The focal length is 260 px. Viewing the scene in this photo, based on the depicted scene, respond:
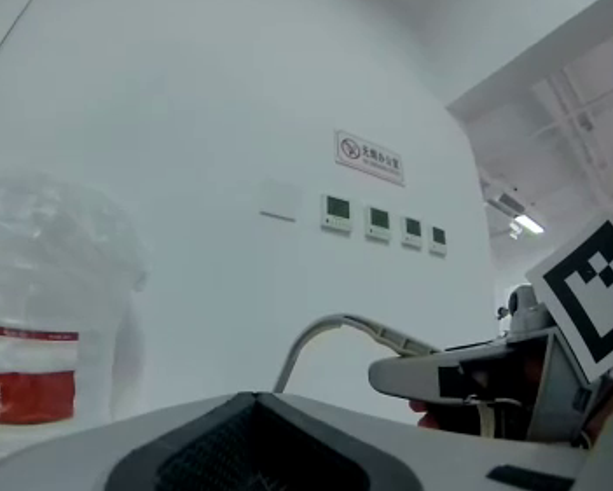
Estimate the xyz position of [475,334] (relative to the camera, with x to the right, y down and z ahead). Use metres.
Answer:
(0.616, 0.303, 0.866)

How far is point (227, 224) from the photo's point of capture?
1.711 ft

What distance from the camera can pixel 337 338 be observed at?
587 mm

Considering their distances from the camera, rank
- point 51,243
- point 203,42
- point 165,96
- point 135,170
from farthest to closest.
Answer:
1. point 203,42
2. point 165,96
3. point 135,170
4. point 51,243

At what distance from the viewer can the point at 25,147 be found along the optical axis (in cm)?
34.0

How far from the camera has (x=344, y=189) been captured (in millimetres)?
694

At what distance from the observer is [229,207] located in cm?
53.2

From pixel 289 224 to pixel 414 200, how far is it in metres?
0.461

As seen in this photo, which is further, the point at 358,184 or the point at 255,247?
the point at 358,184

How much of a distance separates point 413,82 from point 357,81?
1.237 ft

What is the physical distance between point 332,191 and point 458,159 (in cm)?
73.2

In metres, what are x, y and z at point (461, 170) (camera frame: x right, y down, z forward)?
(0.654, -0.315, 1.053)

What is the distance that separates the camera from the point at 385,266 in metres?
0.704

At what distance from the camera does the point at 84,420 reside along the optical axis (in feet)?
0.623

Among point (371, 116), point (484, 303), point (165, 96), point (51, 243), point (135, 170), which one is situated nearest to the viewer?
point (51, 243)

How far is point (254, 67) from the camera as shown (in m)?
0.664

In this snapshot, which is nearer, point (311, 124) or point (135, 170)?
point (135, 170)

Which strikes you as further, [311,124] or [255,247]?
[311,124]

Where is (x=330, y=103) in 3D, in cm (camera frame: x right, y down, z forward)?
(8.4, -42.4, 76.0)

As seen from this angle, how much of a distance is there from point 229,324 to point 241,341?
4.3cm

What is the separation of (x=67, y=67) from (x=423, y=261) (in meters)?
1.098

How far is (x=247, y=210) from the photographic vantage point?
0.549 meters

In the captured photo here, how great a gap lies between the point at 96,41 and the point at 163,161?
17.40 inches
